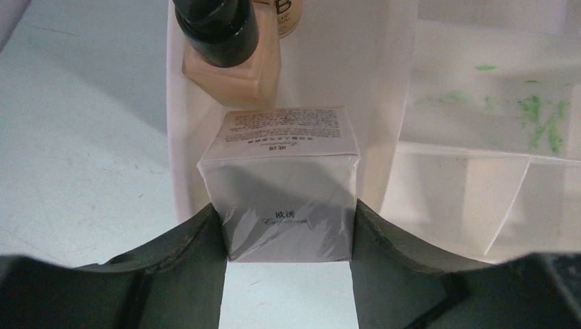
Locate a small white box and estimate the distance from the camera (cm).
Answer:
(284,185), 10.7 cm

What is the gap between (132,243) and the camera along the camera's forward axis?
1.228 ft

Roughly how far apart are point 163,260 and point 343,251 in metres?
0.074

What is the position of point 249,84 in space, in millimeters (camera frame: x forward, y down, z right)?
(111, -31, -16)

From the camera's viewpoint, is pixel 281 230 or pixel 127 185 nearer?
pixel 281 230

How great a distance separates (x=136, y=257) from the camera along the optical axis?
75 mm

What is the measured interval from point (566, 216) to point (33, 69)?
21.68 inches

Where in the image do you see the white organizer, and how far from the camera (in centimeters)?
(384, 103), 14.8 centimeters

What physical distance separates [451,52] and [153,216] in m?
0.364

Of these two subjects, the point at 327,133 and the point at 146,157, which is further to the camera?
the point at 146,157

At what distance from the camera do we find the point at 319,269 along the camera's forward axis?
1.248ft

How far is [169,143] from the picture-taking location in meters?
0.127

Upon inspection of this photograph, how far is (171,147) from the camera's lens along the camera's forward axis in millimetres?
127

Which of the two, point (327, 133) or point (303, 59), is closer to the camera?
point (327, 133)

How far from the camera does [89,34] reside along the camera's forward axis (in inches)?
14.59

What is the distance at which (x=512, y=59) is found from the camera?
0.150 meters

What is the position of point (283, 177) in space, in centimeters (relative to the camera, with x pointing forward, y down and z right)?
(10.6, 0.4, -0.3)

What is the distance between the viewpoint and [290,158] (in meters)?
0.103

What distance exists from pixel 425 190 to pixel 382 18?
0.334 ft
